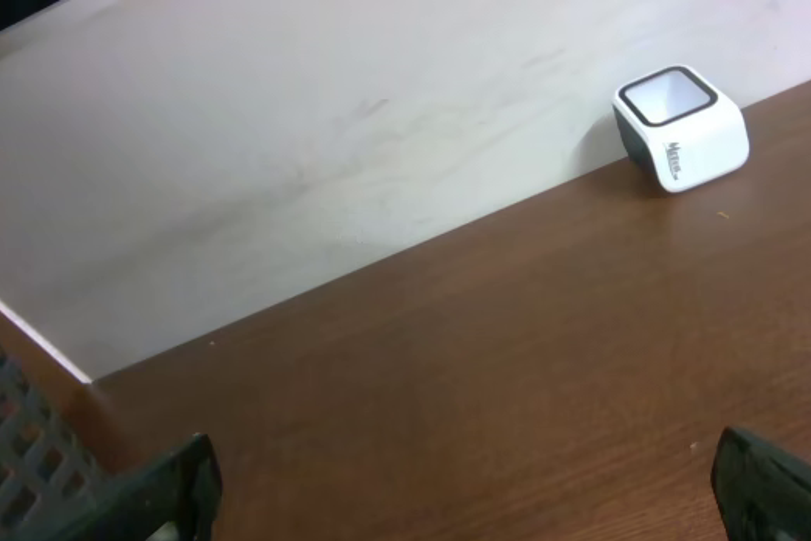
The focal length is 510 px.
end effector lateral offset to the grey basket at pixel (36, 470) - Left 0.272 m
forward gap from the jaw tips along the gripper's pointing direction to the grey basket at pixel (36, 470) - 0.157 m
